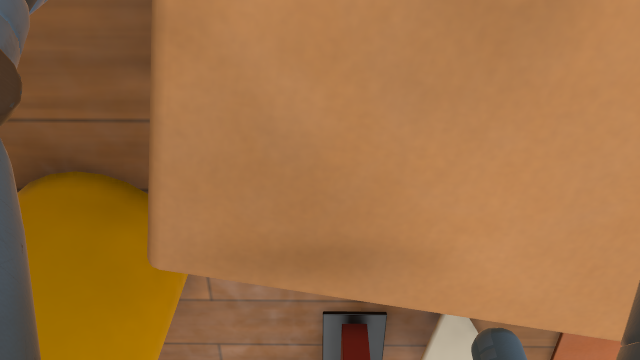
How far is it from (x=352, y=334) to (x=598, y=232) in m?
0.48

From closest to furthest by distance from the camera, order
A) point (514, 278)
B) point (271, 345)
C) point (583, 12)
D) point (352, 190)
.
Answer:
point (583, 12), point (352, 190), point (514, 278), point (271, 345)

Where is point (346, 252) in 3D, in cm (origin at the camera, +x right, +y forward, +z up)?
(1.9, 33.6, -5.1)

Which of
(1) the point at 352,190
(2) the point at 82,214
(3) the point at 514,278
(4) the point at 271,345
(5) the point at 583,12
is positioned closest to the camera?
(5) the point at 583,12

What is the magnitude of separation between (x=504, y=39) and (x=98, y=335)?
436 mm

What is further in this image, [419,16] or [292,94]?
[292,94]

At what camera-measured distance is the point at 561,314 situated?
36.6cm

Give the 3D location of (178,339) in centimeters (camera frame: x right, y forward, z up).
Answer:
(-23.2, 78.6, -26.2)

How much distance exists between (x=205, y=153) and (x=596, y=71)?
230 millimetres

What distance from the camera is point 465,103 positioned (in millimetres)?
277

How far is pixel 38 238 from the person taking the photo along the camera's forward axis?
506mm

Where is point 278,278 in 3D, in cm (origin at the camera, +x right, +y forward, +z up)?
(-3.0, 35.0, -7.2)

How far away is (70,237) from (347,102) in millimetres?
389

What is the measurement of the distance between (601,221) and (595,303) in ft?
0.26

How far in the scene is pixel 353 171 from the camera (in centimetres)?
30.1

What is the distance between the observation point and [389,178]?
0.30 m

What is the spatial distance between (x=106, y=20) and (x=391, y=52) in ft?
1.27

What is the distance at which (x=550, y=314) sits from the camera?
36.6 cm

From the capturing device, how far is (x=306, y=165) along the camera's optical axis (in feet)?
0.98

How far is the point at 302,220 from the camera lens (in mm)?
322

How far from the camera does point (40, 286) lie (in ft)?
1.50

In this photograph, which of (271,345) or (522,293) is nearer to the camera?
(522,293)

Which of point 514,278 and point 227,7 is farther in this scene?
point 514,278
